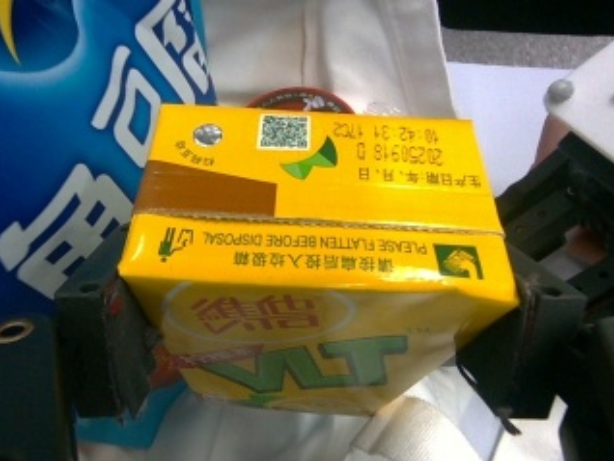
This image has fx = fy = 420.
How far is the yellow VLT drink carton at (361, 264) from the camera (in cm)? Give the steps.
Actual size ≈ 6.7 cm
Endpoints: (125, 250), (512, 273)
Size in the image = √((512 − 125)² + (273 − 250)²) = 388 px
Depth = focal length × actual size / size in the image = 420 × 6.7 / 388 = 7.3 cm
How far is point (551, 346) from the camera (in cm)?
6.9
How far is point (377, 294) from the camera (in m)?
0.071
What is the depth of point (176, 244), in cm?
7.3
